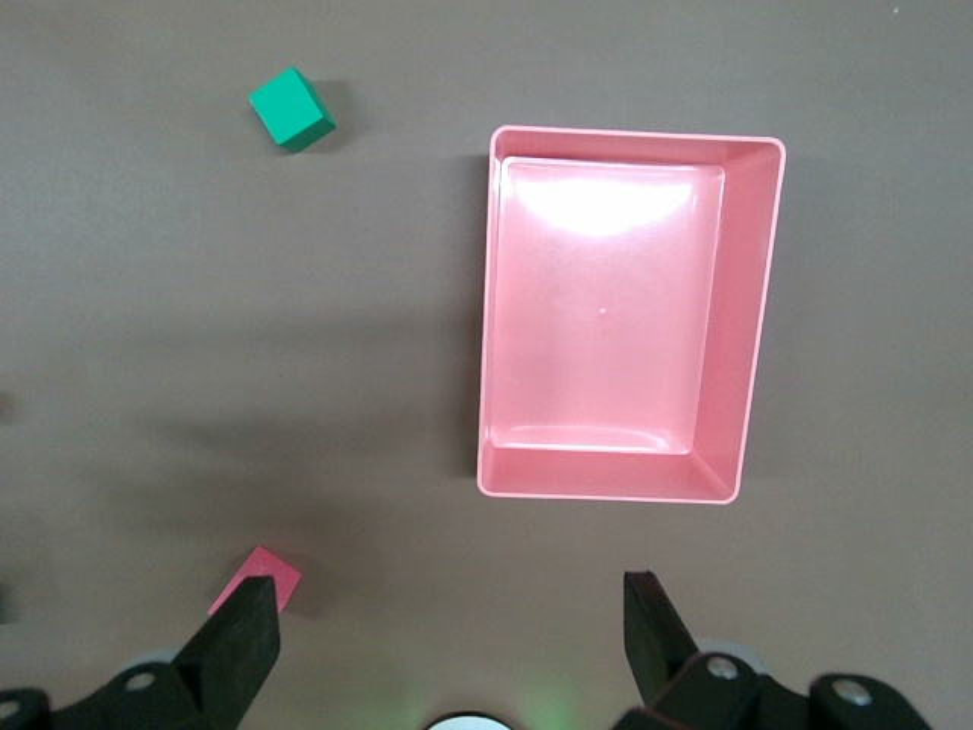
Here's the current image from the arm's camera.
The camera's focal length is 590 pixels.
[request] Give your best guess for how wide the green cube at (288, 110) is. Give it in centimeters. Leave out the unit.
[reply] 5.2
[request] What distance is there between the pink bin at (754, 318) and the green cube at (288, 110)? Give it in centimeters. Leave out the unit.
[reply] 44.8
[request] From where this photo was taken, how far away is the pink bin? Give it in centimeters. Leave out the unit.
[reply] 51.4
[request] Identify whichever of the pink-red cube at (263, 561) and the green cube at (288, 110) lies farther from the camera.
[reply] pink-red cube
